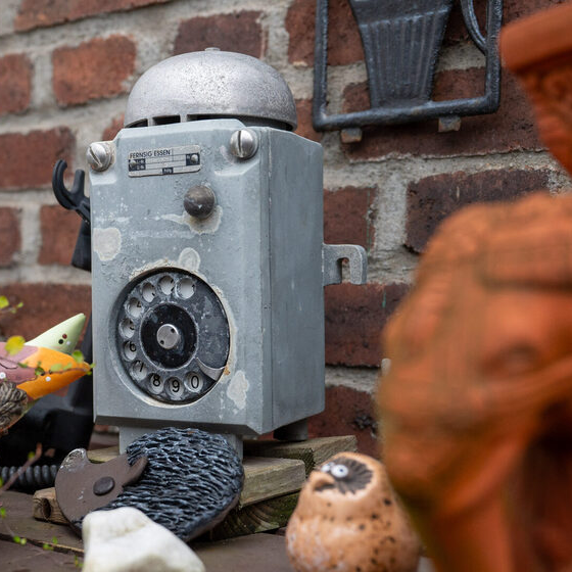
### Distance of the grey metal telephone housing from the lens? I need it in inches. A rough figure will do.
34

